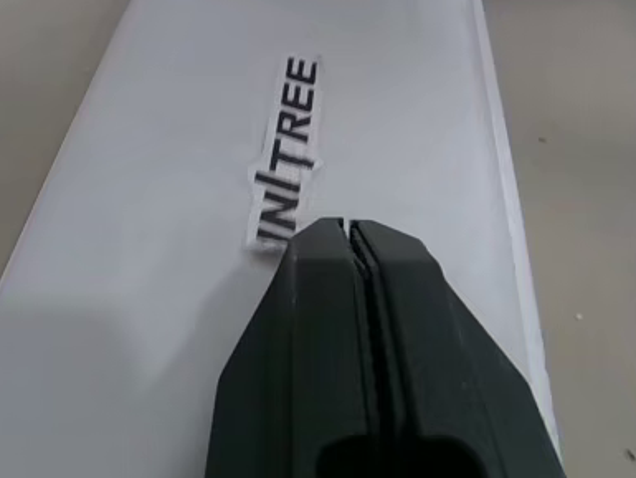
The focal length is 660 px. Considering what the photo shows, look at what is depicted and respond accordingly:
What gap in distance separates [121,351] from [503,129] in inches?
3.37

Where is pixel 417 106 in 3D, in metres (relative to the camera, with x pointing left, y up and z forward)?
(-0.019, 0.026, 0.128)

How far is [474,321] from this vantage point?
7.1 centimetres

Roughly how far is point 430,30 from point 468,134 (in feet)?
0.105

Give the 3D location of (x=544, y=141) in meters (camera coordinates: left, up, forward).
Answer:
(-0.053, 0.023, 0.152)

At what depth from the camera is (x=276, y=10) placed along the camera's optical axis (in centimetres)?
14.3

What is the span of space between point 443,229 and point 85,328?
5.9 cm

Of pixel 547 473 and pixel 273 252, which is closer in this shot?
pixel 547 473

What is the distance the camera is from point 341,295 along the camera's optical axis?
0.072 meters

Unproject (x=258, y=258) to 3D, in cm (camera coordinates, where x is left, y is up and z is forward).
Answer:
(0.9, -0.3, 10.3)

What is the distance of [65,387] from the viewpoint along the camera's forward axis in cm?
9.2

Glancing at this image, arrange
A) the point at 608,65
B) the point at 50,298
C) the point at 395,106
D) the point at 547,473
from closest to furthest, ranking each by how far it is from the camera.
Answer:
the point at 547,473, the point at 50,298, the point at 395,106, the point at 608,65

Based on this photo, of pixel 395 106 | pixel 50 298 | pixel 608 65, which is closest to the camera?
pixel 50 298

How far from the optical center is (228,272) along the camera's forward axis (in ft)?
0.335

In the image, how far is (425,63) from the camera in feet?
0.444

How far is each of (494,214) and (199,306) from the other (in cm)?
5.4

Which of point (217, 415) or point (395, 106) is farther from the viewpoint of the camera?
point (395, 106)

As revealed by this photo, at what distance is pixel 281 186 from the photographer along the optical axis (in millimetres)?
113

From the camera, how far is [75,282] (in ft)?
0.335

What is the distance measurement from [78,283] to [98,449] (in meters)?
0.027

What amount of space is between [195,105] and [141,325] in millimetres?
48

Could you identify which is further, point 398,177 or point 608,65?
point 608,65

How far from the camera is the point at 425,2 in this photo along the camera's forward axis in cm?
14.8
